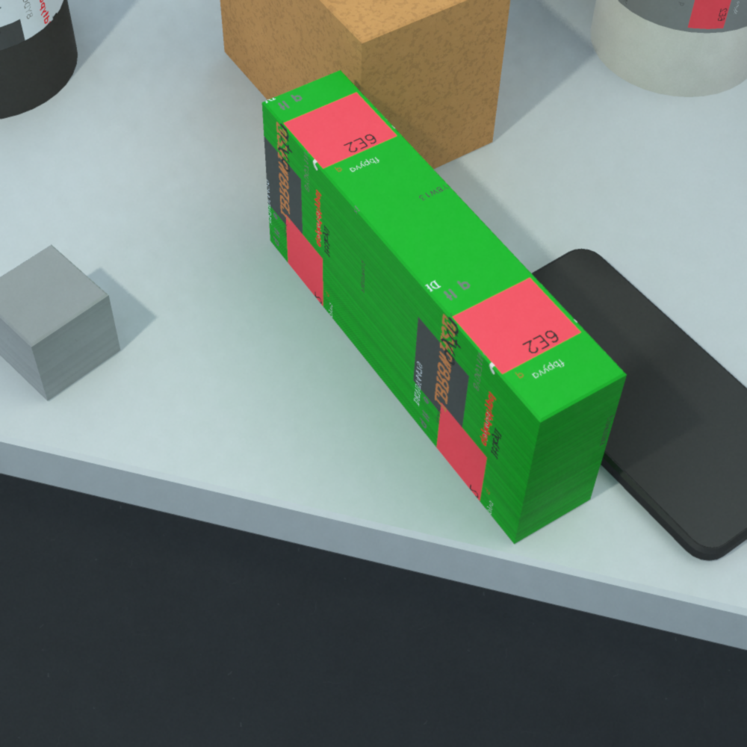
Question: What's the range from the camera to the box at (x=438, y=306)?
1. 475 millimetres
2. 733 millimetres
Answer: 1

Question: which of the phone at (x=663, y=408) and point (x=168, y=28) does the camera see from farther away
1. point (x=168, y=28)
2. the phone at (x=663, y=408)
Answer: 1

Question: Say whether the block at (x=54, y=322) is located less than 1000 millimetres from the camera that shot this.
1. Yes
2. No
Answer: 1

Question: Between point (x=414, y=320) and point (x=290, y=85), which is further from where the shot was taken?
1. point (x=290, y=85)
2. point (x=414, y=320)
Answer: 1

Question: Of point (x=499, y=346) and point (x=83, y=652), which has the smaller depth?
1. point (x=499, y=346)
2. point (x=83, y=652)
Answer: 1

